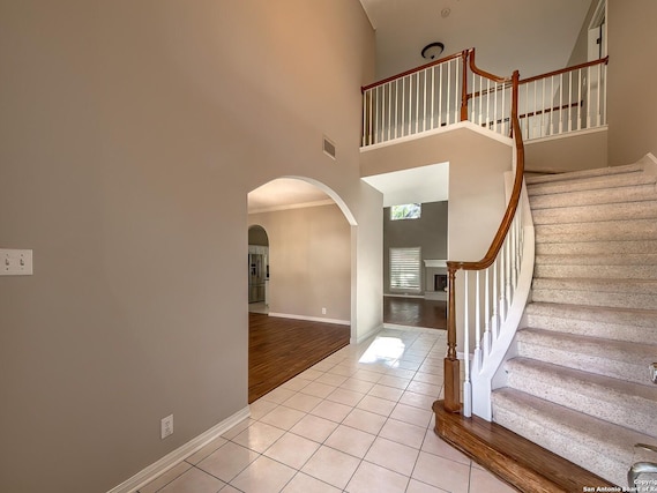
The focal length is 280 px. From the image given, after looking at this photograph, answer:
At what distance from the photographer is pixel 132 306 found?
1556 mm

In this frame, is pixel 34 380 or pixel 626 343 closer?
pixel 34 380

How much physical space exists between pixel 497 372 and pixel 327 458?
1329 millimetres

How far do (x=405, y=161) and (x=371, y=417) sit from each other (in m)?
3.34

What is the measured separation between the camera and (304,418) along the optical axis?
234cm

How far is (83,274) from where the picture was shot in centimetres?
135

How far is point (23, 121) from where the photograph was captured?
116cm

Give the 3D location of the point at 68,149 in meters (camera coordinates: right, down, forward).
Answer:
(-1.27, -0.47, 1.30)

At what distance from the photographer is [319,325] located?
565 cm

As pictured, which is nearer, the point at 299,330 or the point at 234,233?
the point at 234,233

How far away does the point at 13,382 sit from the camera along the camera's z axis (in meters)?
1.13

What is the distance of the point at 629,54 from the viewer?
134 inches

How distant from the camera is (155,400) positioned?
1677 mm

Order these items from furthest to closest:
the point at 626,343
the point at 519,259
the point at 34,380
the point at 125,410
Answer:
the point at 519,259 > the point at 626,343 > the point at 125,410 > the point at 34,380

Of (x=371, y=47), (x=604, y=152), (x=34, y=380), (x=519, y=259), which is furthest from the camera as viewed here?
(x=371, y=47)

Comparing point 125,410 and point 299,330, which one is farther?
point 299,330

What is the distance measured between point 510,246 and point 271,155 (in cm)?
225

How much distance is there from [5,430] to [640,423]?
3.02m

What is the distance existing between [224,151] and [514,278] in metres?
2.56

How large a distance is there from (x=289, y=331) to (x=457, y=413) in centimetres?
343

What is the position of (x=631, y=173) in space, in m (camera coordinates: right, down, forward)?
(3.00, -0.73, 3.00)

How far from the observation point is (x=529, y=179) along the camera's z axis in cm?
348

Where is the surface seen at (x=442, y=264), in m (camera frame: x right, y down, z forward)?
(3.81, 0.62, 9.82)
